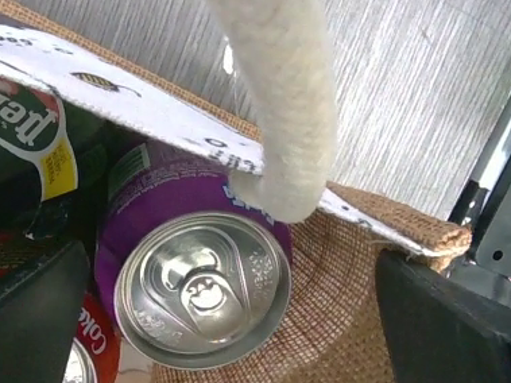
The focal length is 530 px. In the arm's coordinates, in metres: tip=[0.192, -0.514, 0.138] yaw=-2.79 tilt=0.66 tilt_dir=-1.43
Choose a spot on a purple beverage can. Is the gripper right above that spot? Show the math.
Purple beverage can: pixel (190, 264)
Where the gripper would land: (232, 253)
Error right in the picture ≈ -0.013 m
Error up in the picture ≈ 0.000 m
Picture right, in the arm's axes = (cos(yaw), sin(yaw)) = (cos(-2.79), sin(-2.79)) = (-0.939, -0.344)
Picture up, in the arm's axes = (-sin(yaw), cos(yaw)) = (0.344, -0.939)
Move = error right × picture right + error up × picture up = -0.013 × (-0.939, -0.344) + 0.000 × (0.344, -0.939) = (0.012, 0.004) m
Goal = tip + move = (0.192, -0.514) + (0.012, 0.004) = (0.204, -0.510) m
Length of the move = √(0.012² + 0.004²) = 0.013 m
Lined up (within 0.02 m)? 0.013 < 0.02, so yes
